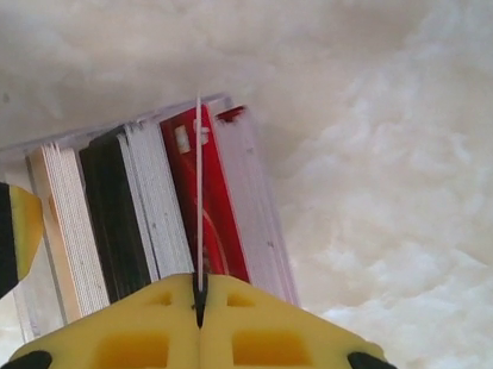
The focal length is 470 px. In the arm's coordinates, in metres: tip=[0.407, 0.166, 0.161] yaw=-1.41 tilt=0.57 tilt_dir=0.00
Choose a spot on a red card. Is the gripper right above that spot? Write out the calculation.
Red card: at (224, 252)
Spot straight below the gripper: (177, 241)
Offset right in the image ≈ 0.017 m
Offset up in the image ≈ -0.004 m
Image right, in the arm's axes = (cos(yaw), sin(yaw)) = (cos(-1.41), sin(-1.41)) = (0.160, -0.987)
Image up, in the arm's axes = (-sin(yaw), cos(yaw)) = (0.987, 0.160)
Move = offset right · image right + offset up · image up = 0.017 · (0.160, -0.987) + (-0.004) · (0.987, 0.160) = (-0.001, -0.017) m
Target = tip + move = (0.407, 0.166) + (-0.001, -0.017) = (0.406, 0.149) m
Distance to move = √((-0.001)² + (-0.017)²) = 0.017 m
Lined up (within 0.02 m)? 0.017 < 0.02, so yes
